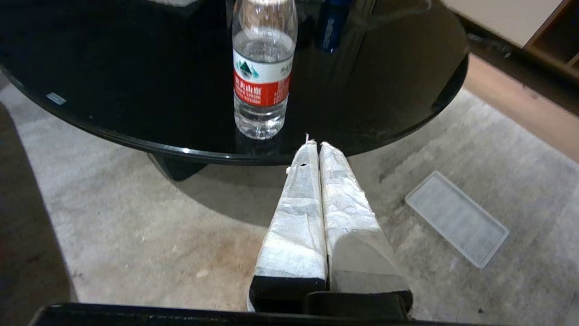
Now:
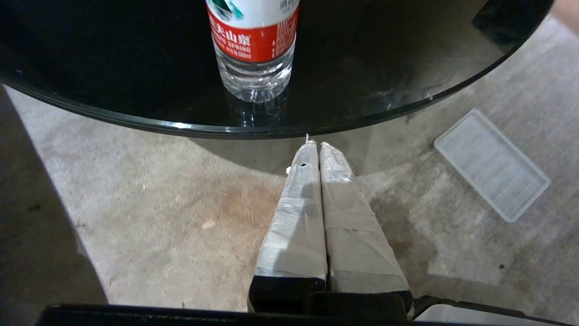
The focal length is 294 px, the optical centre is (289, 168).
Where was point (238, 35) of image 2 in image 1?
[253, 88]
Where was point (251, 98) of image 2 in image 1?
[256, 135]
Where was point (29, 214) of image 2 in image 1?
[27, 265]
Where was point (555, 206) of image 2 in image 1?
[518, 253]
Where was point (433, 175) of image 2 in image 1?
[407, 227]
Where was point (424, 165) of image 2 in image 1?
[398, 218]
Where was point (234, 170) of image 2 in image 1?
[229, 223]
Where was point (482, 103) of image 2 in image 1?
[441, 166]
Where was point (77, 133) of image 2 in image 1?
[86, 190]
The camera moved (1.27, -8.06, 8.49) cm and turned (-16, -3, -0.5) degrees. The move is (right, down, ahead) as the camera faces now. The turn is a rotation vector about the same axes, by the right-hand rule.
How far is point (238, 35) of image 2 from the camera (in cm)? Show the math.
Match in image 1: (253, 88)
Lens distortion: small
Corrected for the turn = (253, 88) rotated by (16, 3, 0.5) degrees = (266, -10)
Shift in y = -10 − 35 = -45 px
Pixels from centre = -10 − 168 = -178 px
Depth = (focal length × move down − pixels from centre × move ahead) ÷ shift = (294 × (-8.06) − (-178) × 8.49) ÷ (-45) = (-2369.64 − (-1511.22)) ÷ (-45) = -858.42 ÷ (-45) = 19.1 cm
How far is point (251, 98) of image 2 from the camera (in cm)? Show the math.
Match in image 1: (256, 135)
Lens distortion: small
Corrected for the turn = (256, 135) rotated by (16, 3, 0.5) degrees = (270, 47)
Shift in y = 47 − 98 = -51 px
Pixels from centre = 47 − 168 = -121 px
Depth = (focal length × move down − pixels from centre × move ahead) ÷ shift = (294 × (-8.06) − (-121) × 8.49) ÷ (-51) = (-2369.64 − (-1027.29)) ÷ (-51) = -1342.35 ÷ (-51) = 26.3 cm
